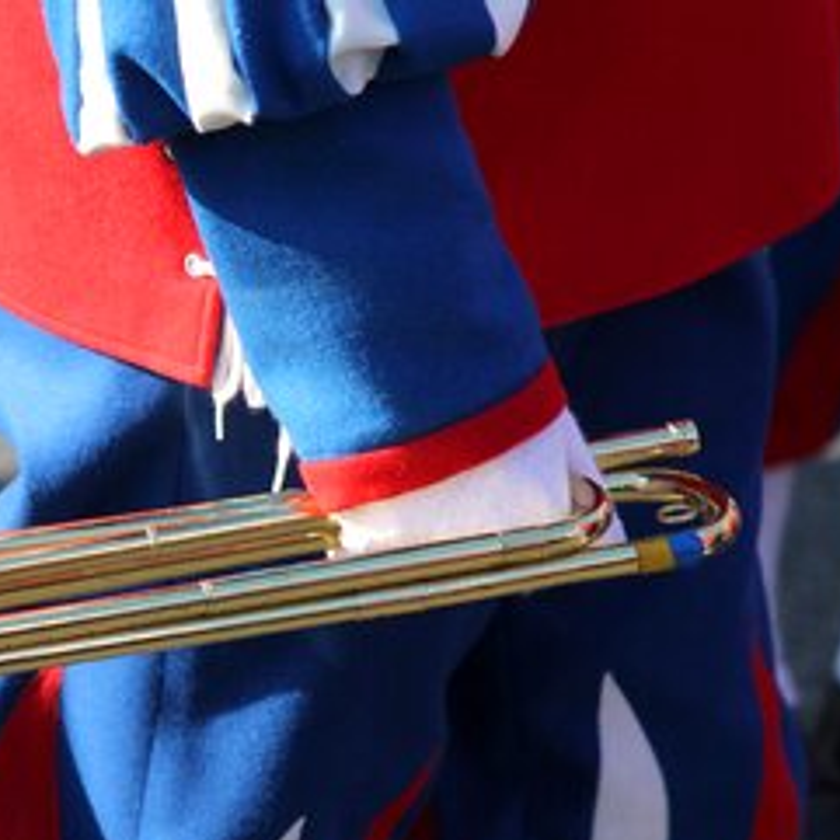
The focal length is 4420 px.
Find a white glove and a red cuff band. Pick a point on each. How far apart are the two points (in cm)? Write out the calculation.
White glove: pixel (486, 496), depth ≈ 182.9 cm
Red cuff band: pixel (437, 447), depth ≈ 181.1 cm
Gap in the image plane ≈ 2.9 cm
Depth gap = 182.9 - 181.1 = 1.8 cm
Straight-line distance = √(gap in the image plane² + depth gap²) = √(2.9² + 1.8²) = 3.4 cm
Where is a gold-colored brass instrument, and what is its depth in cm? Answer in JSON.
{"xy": [43, 601], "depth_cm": 194.4}
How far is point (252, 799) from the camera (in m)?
1.991
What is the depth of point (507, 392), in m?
1.809
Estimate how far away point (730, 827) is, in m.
2.152
